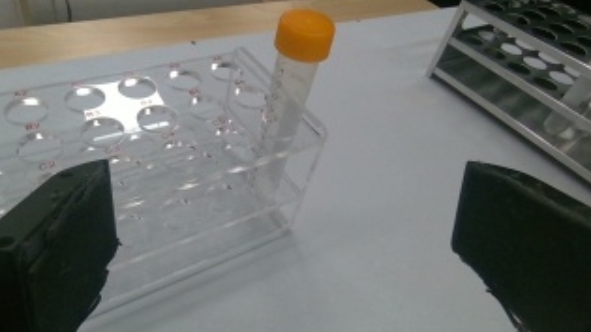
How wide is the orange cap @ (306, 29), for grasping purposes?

1.9 cm

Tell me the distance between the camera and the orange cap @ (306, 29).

14.4 cm

